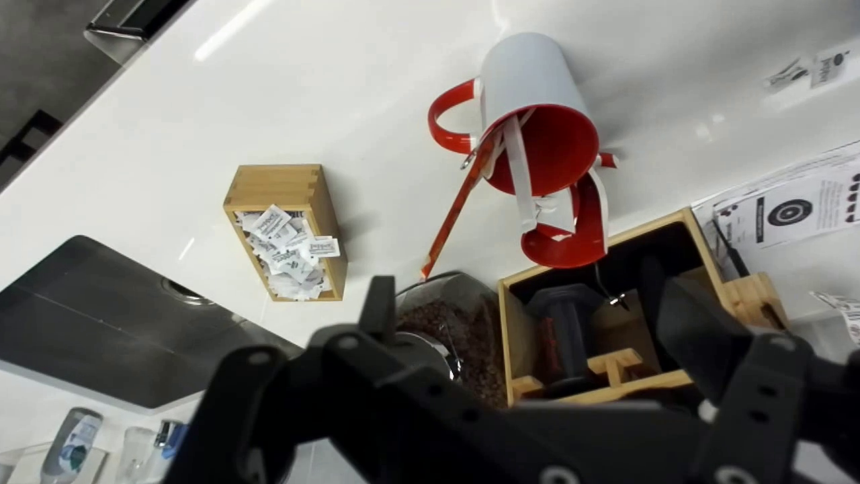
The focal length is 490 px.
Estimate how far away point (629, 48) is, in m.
0.42
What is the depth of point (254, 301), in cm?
74.1
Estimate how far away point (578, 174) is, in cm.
38.5
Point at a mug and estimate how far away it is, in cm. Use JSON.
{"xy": [524, 86], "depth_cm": 35.6}
